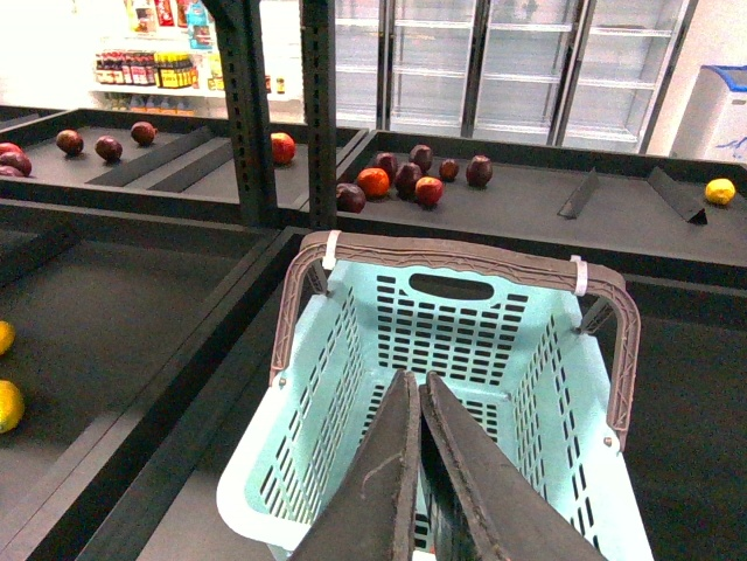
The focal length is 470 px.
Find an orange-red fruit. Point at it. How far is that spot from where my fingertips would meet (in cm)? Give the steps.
Where the fingertips would meet: at (413, 384), depth ≈ 10.2 cm
Orange-red fruit: at (371, 180), depth ≈ 124.5 cm
Ahead = object depth − fingertip depth = 124.5 − 10.2 = 114.3 cm
Right of the fingertips ≈ -1.2 cm
Down from the fingertips ≈ -30.3 cm
Straight-line distance = √(ahead² + right² + down²) = √(114.3² + (-1.2)² + (-30.3)²) = 118.3 cm
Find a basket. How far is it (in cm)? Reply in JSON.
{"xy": [452, 309], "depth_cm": 60.3}
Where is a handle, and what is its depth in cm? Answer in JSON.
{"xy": [377, 250], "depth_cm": 38.8}
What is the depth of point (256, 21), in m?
0.802
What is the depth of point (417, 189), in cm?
122.4
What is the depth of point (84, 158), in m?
1.489
